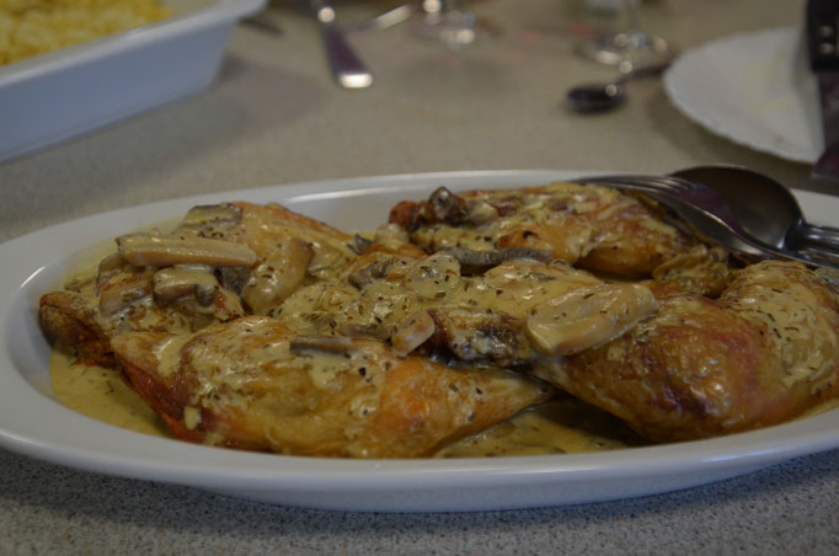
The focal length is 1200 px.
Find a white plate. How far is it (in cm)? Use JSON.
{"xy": [752, 92], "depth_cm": 80.9}
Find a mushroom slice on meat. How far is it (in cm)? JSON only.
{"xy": [182, 251], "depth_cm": 52.8}
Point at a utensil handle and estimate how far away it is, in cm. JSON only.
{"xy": [345, 59], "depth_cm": 90.1}
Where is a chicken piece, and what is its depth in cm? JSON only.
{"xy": [314, 390], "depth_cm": 47.5}
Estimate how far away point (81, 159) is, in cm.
74.2
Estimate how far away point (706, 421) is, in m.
0.470
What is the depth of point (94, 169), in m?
0.734
